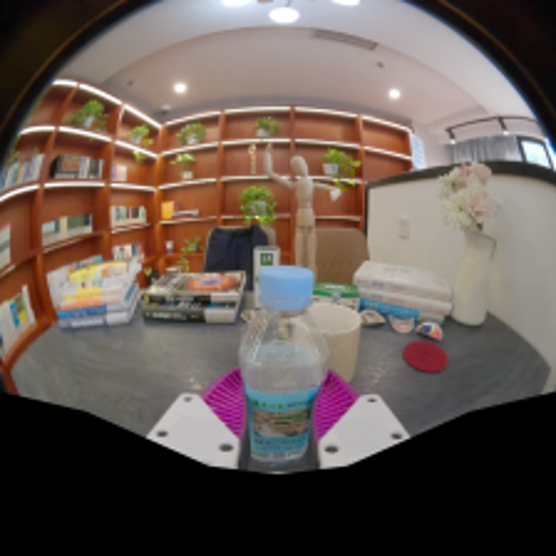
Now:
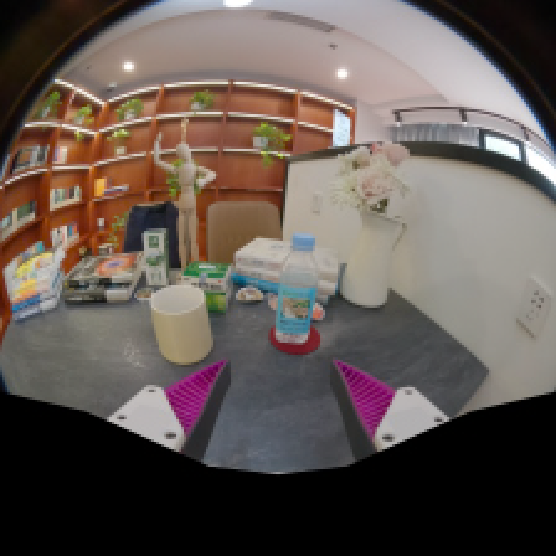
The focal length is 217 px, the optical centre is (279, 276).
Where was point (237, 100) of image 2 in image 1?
[301, 126]
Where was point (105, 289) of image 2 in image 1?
[203, 307]
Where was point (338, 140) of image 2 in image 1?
[417, 162]
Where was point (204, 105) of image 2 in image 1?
[270, 132]
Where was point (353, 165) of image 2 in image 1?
[452, 185]
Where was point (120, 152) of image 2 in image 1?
[187, 177]
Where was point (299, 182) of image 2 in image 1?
[382, 207]
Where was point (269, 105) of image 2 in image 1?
[332, 130]
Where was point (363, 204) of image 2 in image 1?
[474, 223]
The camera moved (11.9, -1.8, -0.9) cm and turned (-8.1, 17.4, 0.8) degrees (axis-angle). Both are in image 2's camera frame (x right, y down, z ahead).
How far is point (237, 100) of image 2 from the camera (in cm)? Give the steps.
In image 1: (301, 126)
Lens distortion: too large to triangulate
Depth: about 180.8 cm
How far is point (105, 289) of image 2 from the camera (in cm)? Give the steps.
In image 1: (203, 307)
Lens distortion: too large to triangulate
Depth: about 36.8 cm
